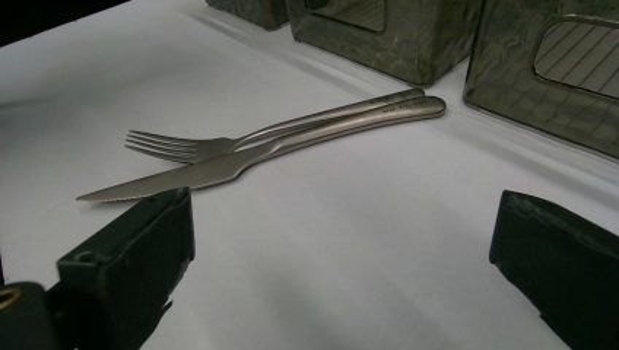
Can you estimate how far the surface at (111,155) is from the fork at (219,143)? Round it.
roughly 8 centimeters
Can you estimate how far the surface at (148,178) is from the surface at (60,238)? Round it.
roughly 6 centimeters
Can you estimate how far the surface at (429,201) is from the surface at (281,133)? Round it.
roughly 10 centimeters
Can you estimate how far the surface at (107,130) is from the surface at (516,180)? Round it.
roughly 28 centimeters
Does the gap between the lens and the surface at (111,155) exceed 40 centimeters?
No.
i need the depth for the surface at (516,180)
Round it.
15 centimeters, roughly.
